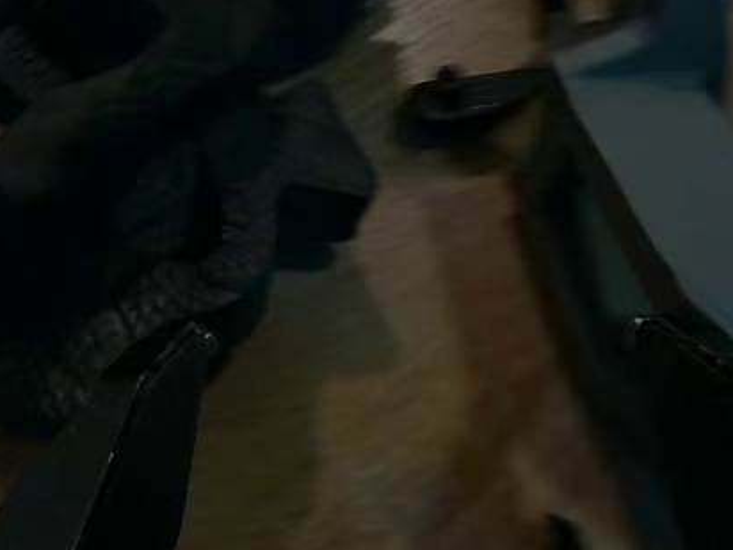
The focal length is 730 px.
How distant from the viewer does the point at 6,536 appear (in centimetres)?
6.7

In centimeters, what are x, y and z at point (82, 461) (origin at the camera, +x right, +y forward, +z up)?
(-2.9, 7.4, -1.9)

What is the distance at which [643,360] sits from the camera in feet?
0.346

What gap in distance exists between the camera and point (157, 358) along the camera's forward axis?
9.4cm

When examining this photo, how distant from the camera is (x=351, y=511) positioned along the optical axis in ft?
0.632

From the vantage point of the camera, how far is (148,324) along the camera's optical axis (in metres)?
0.152

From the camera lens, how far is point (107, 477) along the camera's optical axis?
73mm

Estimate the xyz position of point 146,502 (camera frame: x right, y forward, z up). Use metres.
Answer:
(-0.025, 0.082, -0.025)

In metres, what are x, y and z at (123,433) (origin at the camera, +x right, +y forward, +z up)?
(-0.026, 0.078, -0.017)

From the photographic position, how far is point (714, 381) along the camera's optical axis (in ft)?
0.284

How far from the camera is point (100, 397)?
8.3cm

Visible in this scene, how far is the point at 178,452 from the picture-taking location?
0.317 ft

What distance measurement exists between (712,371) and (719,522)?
0.017 meters
